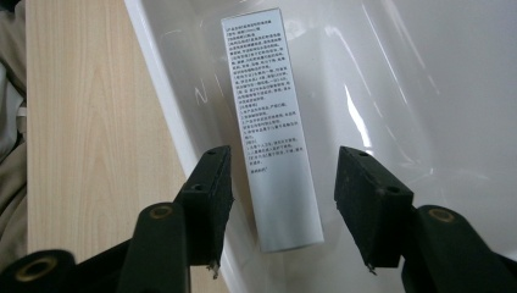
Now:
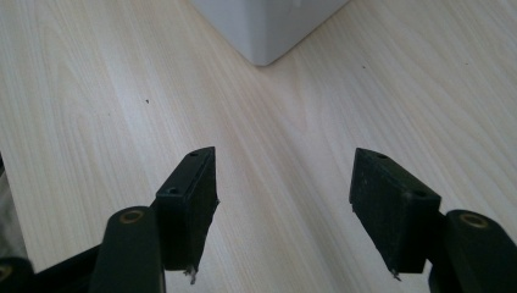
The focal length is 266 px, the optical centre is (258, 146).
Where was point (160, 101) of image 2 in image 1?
hidden
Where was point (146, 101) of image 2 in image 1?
hidden
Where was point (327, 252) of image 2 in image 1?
out of view
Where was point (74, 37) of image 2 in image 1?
[117, 133]
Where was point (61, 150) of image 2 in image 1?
[77, 240]
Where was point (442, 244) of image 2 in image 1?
on the gripper
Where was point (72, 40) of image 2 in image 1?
[114, 136]
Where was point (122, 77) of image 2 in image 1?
[148, 191]
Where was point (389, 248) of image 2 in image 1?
on the gripper
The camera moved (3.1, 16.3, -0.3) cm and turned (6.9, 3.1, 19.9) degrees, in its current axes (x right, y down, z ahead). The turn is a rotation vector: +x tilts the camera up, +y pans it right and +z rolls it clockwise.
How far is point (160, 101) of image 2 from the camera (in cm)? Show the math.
Match in image 1: hidden, so can't triangulate
Depth by eye ≈ 22.5 cm
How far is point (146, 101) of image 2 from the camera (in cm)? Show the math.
Match in image 1: hidden, so can't triangulate
Depth by eye ≈ 22.6 cm
